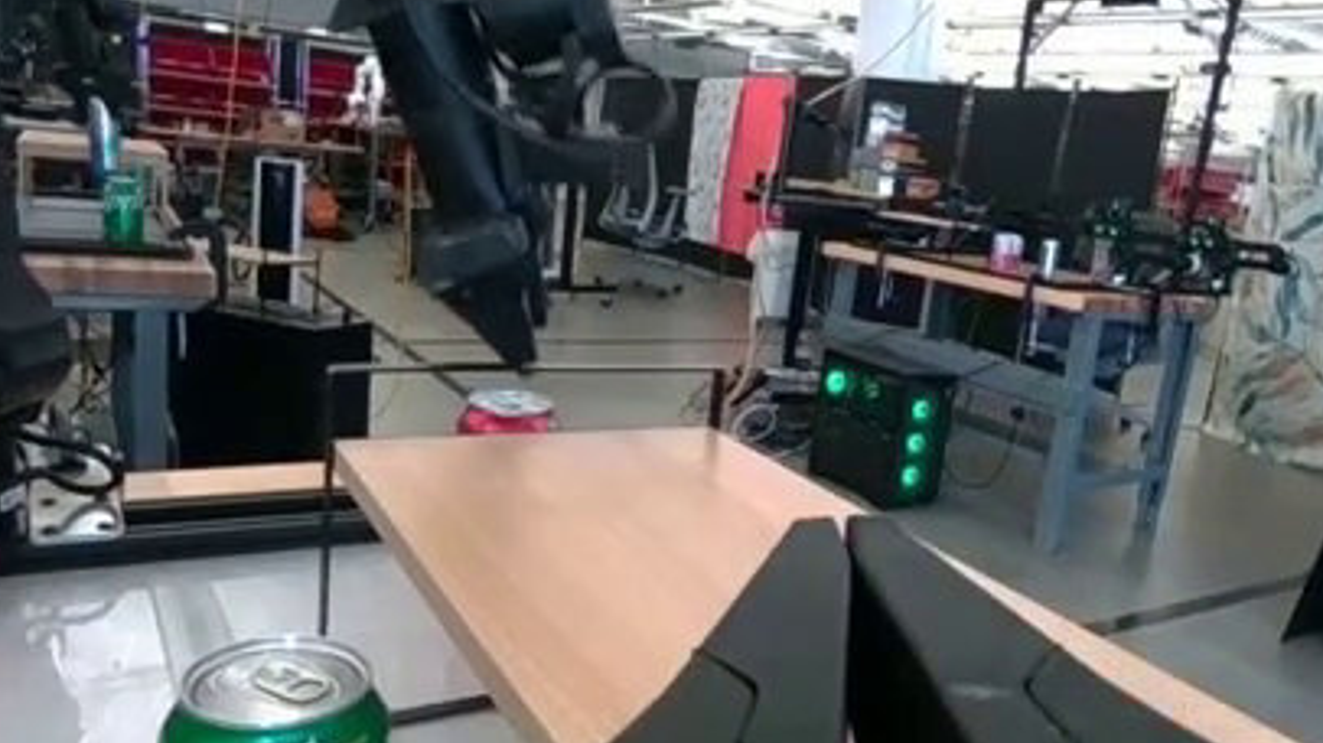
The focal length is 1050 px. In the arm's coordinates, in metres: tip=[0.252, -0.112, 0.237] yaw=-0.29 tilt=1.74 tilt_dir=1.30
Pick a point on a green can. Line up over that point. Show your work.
Green can: pixel (278, 725)
Spot straight below the gripper: below the image
Gap right in the image ≈ -0.125 m
Gap up in the image ≈ 0.174 m
Image right, in the arm's axes = (cos(yaw), sin(yaw)) = (cos(-0.29), sin(-0.29)) = (0.958, -0.286)
Image up, in the arm's axes = (-sin(yaw), cos(yaw)) = (0.286, 0.958)
Move = gap right * image right + gap up * image up = -0.125 * (0.958, -0.286) + 0.174 * (0.286, 0.958) = (-0.070, 0.202) m
Target = tip + move = (0.252, -0.112) + (-0.070, 0.202) = (0.182, 0.090) m
Length of the move = sqrt((-0.070)^2 + 0.202^2) = 0.214 m
Lined up to begin with (within 0.02 m)? 0.214 >= 0.02, so no
